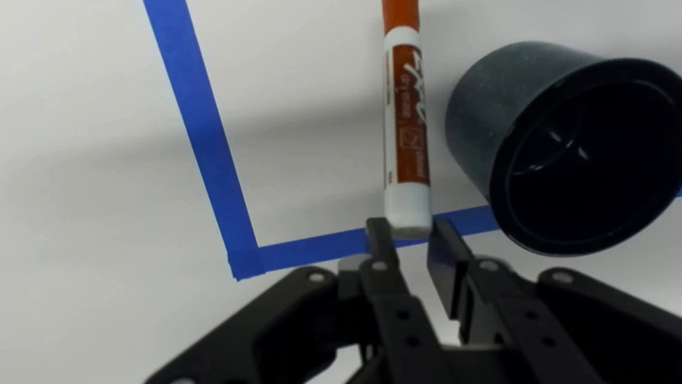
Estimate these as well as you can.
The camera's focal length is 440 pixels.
**Question:** How do the marker at pixel x=408, y=115 and the point at x=8, y=186 compare, which is closer to the camera?
**Answer:** The marker at pixel x=408, y=115.

**Question:** How do the point at x=37, y=116 and the point at x=446, y=240 compare, which is closer to the camera?
**Answer:** The point at x=446, y=240.

**Question:** How do the point at x=280, y=118 and the point at x=266, y=251 compare, which is closer to the camera?
**Answer:** The point at x=280, y=118.

**Question:** Based on this photo, what's the distance between the point at x=70, y=280 and the marker at pixel x=408, y=115?
**Answer:** 0.289 meters.

**Question:** Need depth of the point at x=43, y=340 from the camera.
**Answer:** 0.347 meters.

**Question:** I'm checking: the point at x=70, y=280 further than 0.4 meters from the camera?
**Answer:** No.

**Question:** How far is the point at x=8, y=186 away from the point at x=37, y=116?
**Answer:** 0.057 meters.

